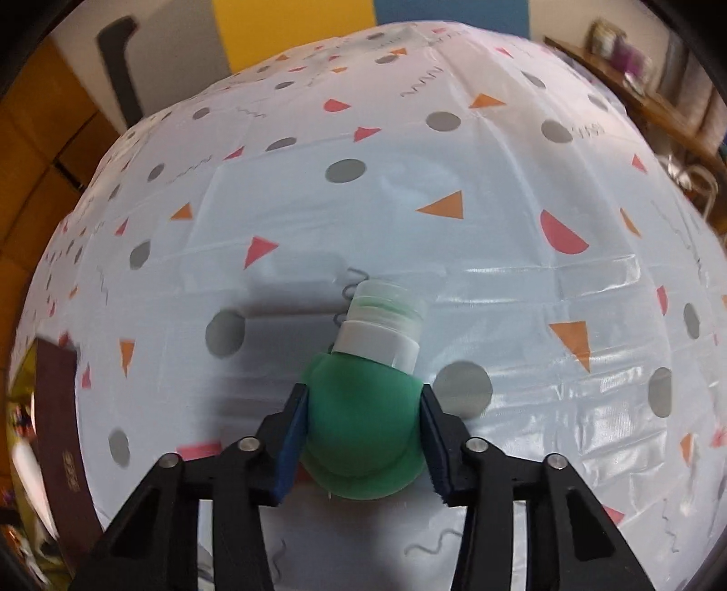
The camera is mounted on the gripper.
**Question:** distance camera the soft green silicone bottle at (x=361, y=423)
(Unit: centimetres) Leave out the unit.
**Answer:** 9.6

**Question:** Looking at this photo, what's the depth of point (x=323, y=339)? (Unit: centimetres) Leave out the unit.
**Answer:** 14.8

**Question:** Point (x=482, y=354) is how far from the soft green silicone bottle at (x=361, y=423)? (Unit: centimetres) Leave out the unit.
**Answer:** 7.5

**Question:** Estimate the true distance between point (x=341, y=200) and point (x=471, y=364). (Unit: centimetres) Leave out the unit.
**Answer:** 13.4

